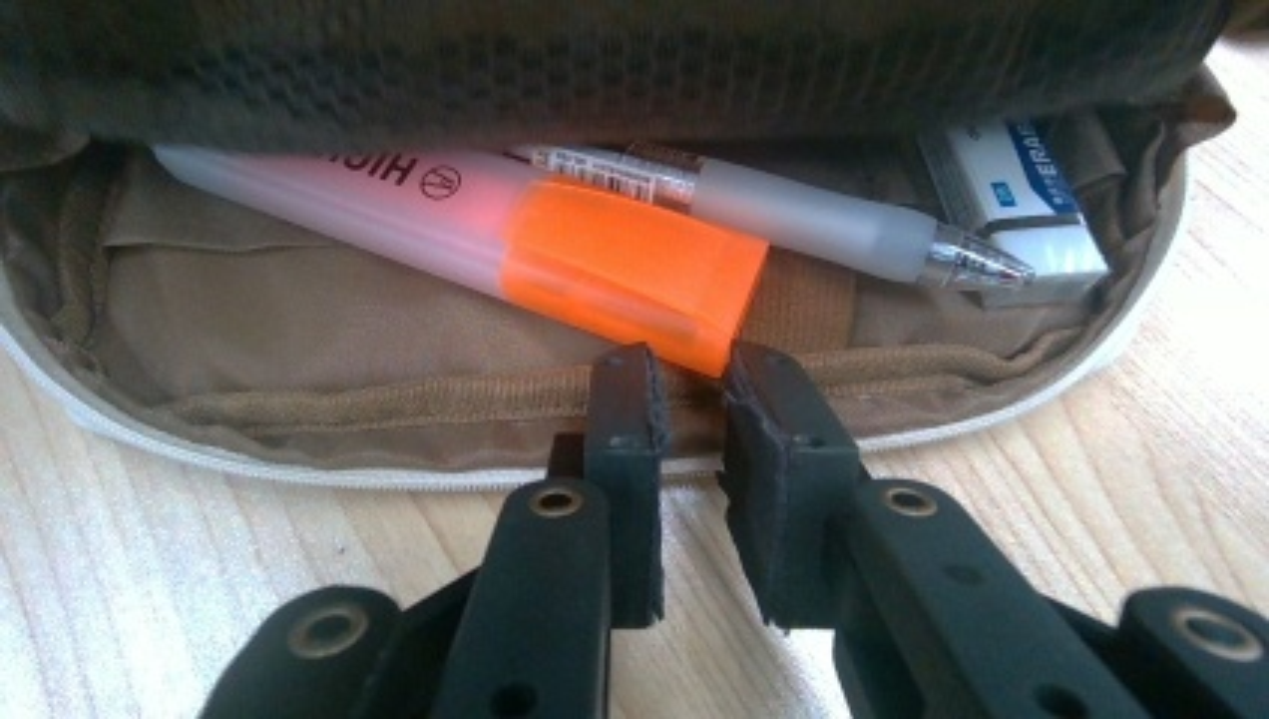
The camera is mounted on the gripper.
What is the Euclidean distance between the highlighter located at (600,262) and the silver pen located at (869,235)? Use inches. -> 1.6 inches
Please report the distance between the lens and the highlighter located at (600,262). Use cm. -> 9.7 centimeters
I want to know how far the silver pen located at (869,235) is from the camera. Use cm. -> 9.7 centimeters
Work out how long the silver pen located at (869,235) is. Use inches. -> 3.2 inches
